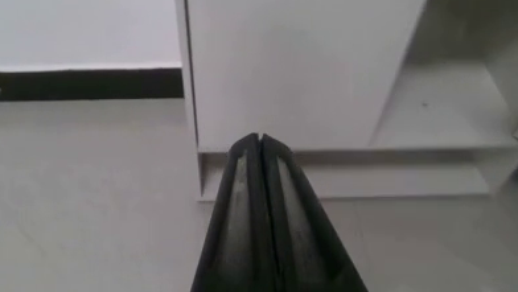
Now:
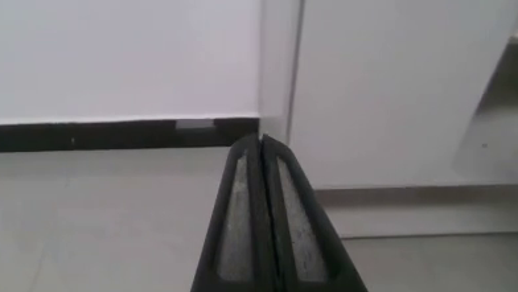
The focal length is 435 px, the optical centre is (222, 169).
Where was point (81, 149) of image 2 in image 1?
[7, 101]
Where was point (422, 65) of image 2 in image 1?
[332, 19]
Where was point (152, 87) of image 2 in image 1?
[74, 34]
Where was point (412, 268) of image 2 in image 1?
[341, 232]
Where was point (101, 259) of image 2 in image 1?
[18, 220]
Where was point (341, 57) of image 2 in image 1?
[237, 9]
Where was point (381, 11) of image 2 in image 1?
out of view
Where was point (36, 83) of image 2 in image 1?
out of view
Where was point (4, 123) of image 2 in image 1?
out of view
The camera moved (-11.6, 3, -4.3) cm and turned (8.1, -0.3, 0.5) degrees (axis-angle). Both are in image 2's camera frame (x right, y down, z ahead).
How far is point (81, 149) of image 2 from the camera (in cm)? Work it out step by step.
Match in image 1: (7, 101)
Lens distortion: small
Without the rotation = (7, 101) rotated by (-8.1, 0.3, -0.5) degrees = (12, 165)
Disparity in x = 12 - 81 = -69 px
Pixels from centre = 12 - 222 = -210 px
Depth = (focal length * move right - pixels from centre * move ahead) / disparity = (435 * (-11.6) - (-210) * (-4.3)) / (-69) = (-5046 - 903) / (-69) = -5949 / (-69) = 86.2 cm
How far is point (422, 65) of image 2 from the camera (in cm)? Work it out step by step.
Match in image 1: (332, 19)
Lens distortion: small
Without the rotation = (332, 19) rotated by (-8.1, 0.3, -0.5) degrees = (329, 84)
Disparity in x = 329 - 422 = -93 px
Pixels from centre = 329 - 222 = 107 px
Depth = (focal length * move right - pixels from centre * move ahead) / disparity = (435 * (-11.6) - 107 * (-4.3)) / (-93) = (-5046 - (-460.1)) / (-93) = -4585.9 / (-93) = 49.3 cm
